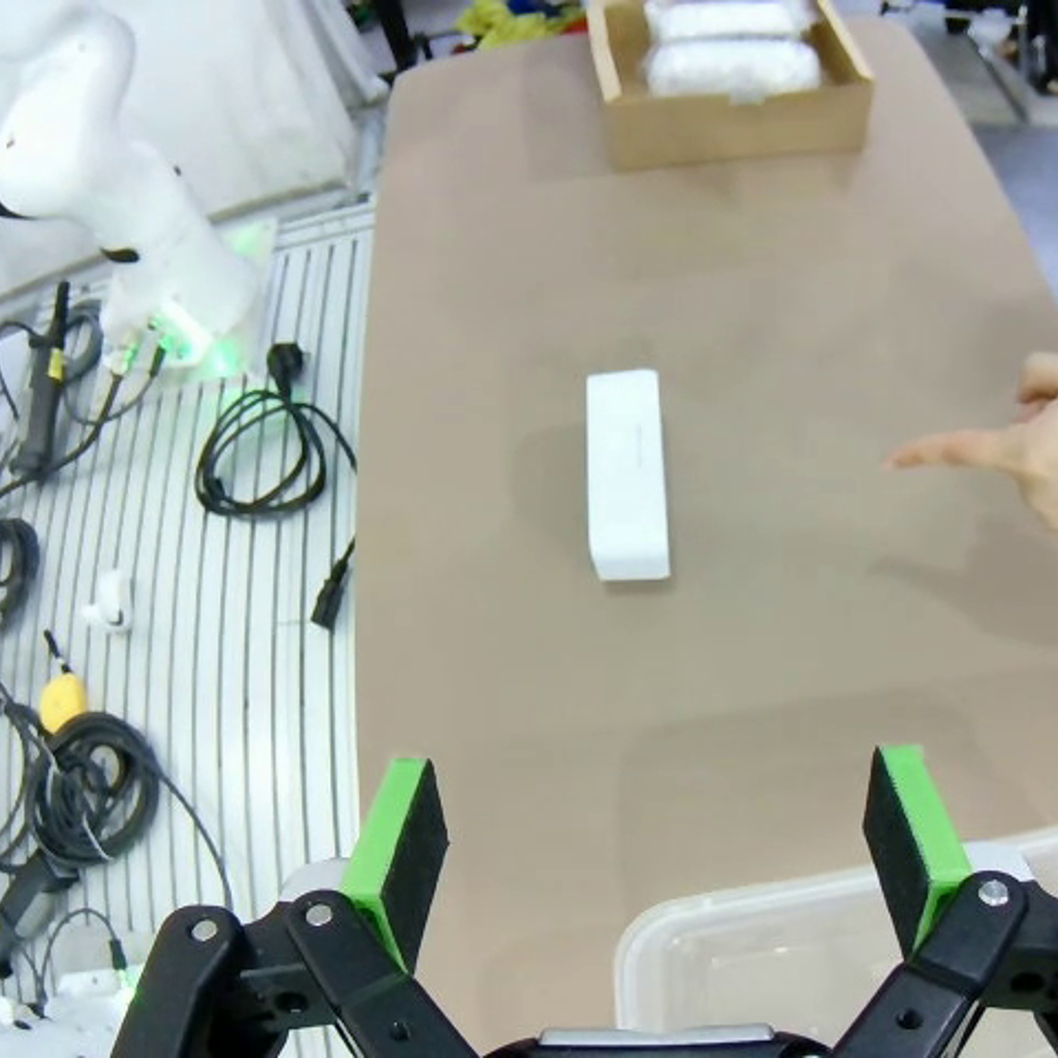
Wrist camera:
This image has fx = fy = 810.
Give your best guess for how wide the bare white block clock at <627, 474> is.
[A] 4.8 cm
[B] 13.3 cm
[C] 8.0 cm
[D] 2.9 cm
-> [A] 4.8 cm
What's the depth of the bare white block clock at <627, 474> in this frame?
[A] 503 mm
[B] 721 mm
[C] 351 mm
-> [A] 503 mm
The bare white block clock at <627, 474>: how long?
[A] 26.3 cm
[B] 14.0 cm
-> [B] 14.0 cm
